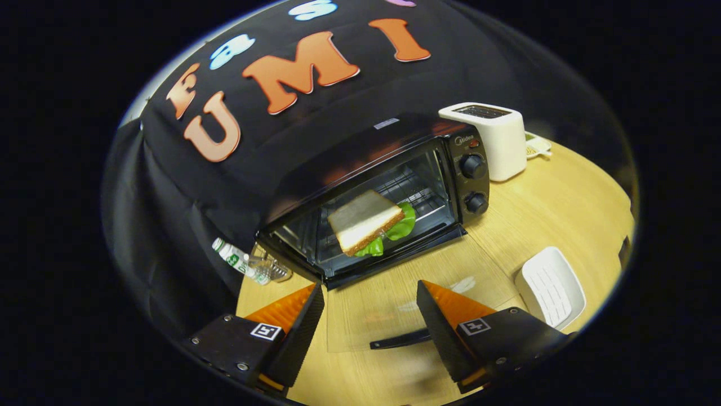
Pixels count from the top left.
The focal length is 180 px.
Question: Which lies at a shorter distance from the camera: the small plastic bottle at 239,261 or the surface at 386,83?
Answer: the small plastic bottle at 239,261

Question: How far is the white toaster at 498,141 from me, looking through this camera? A rough figure will do.
Answer: 25 cm

Question: The surface at 289,110 — depth? A rough figure will do.
Answer: 49 cm

Question: Does the camera see the surface at 258,210 from a shorter distance than the surface at 508,189?
Answer: no

Question: How far from the camera would you say the surface at 257,126 is? A rough figure will do.
Answer: 50 cm

Question: How far from the camera would you say the surface at 217,217 is? A rough figure will do.
Answer: 73 cm

Question: Could you estimate how far the surface at 484,276 is from the camera? A rough figure will do.
Answer: 21 cm

